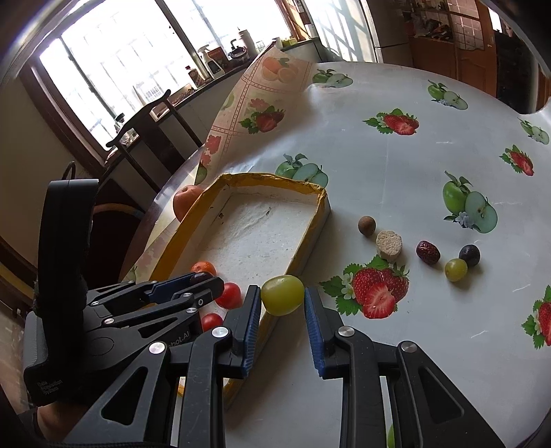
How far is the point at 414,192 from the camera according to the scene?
0.230m

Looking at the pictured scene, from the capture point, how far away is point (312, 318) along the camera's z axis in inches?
3.64

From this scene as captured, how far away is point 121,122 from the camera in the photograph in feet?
2.703

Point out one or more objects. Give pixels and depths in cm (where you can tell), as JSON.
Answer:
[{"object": "small green grape", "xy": [456, 270], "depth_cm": 15.8}, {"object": "red date", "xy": [427, 252], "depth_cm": 18.3}, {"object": "large green grape", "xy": [282, 295], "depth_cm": 11.8}, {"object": "dark grape", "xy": [469, 255]}, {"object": "brown ball", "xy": [366, 226], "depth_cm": 22.5}]

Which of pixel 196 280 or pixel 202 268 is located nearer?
pixel 196 280

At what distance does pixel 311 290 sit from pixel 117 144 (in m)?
1.256

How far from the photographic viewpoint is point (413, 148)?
248mm

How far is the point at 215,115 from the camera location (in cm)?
112.5

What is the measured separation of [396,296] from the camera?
0.189 meters

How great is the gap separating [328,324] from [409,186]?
23.4cm

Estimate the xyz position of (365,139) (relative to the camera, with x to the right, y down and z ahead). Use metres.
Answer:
(0.129, -0.149, 0.282)

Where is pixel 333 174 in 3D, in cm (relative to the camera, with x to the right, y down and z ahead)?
(7.5, -9.0, 29.0)

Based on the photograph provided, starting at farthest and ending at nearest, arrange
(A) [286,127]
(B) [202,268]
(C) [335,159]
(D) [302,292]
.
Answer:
(A) [286,127] → (C) [335,159] → (B) [202,268] → (D) [302,292]

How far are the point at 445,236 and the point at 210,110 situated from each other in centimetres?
133.7

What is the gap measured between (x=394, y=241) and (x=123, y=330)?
24.5 cm

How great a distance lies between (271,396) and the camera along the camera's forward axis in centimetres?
17.2

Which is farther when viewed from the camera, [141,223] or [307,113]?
[141,223]

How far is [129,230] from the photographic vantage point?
1098 mm
